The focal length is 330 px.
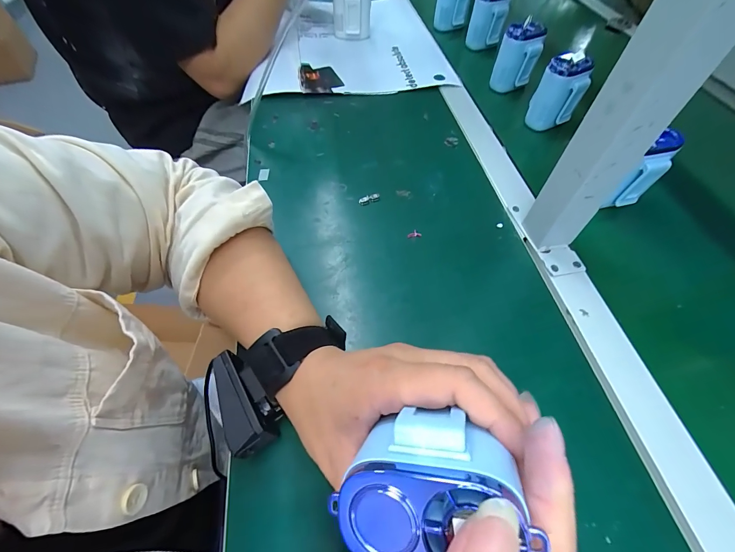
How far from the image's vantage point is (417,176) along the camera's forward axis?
1.360ft

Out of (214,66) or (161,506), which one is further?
(214,66)

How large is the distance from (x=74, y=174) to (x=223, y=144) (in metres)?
0.502

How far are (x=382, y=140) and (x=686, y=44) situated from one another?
314mm

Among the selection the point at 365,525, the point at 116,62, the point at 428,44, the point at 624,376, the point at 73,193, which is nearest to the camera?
the point at 365,525

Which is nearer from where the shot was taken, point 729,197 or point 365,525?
point 365,525

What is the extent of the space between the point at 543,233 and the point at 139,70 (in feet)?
2.334

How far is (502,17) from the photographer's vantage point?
572 millimetres

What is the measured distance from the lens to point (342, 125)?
47.4 centimetres

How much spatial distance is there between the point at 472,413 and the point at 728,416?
0.696 m

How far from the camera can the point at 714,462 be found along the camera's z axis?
547mm

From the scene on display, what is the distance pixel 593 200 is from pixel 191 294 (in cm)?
34.6

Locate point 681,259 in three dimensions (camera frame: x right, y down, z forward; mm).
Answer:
(534, -28, 559)

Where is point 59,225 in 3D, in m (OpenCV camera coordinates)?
(-0.189, -0.031, 0.202)

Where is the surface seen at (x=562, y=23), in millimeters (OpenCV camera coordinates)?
(609, -790, 1028)

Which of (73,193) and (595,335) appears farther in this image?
(595,335)

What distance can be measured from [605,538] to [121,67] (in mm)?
879

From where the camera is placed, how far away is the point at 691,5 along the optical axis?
7.14 inches

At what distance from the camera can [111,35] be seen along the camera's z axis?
21.06 inches

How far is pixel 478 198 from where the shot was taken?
15.03 inches

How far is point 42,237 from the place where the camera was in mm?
194

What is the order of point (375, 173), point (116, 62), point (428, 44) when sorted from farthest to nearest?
point (428, 44) > point (116, 62) > point (375, 173)

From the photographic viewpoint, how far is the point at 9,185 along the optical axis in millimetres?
181
